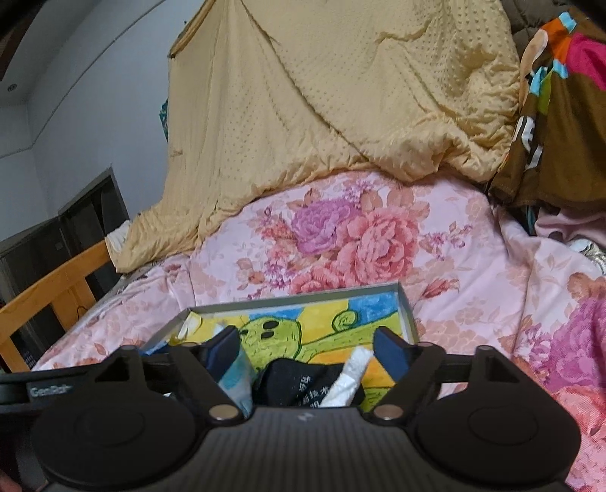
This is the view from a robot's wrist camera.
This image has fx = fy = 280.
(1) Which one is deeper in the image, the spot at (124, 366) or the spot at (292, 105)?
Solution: The spot at (292, 105), I'd say.
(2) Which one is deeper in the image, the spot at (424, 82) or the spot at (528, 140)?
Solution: The spot at (424, 82), I'd say.
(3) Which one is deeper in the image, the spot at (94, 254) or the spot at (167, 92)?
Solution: The spot at (167, 92), I'd say.
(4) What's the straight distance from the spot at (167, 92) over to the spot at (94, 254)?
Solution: 859 millimeters or so.
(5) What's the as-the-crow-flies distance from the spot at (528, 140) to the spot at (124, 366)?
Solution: ~492 millimeters
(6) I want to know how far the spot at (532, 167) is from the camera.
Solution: The depth is 292 millimeters.
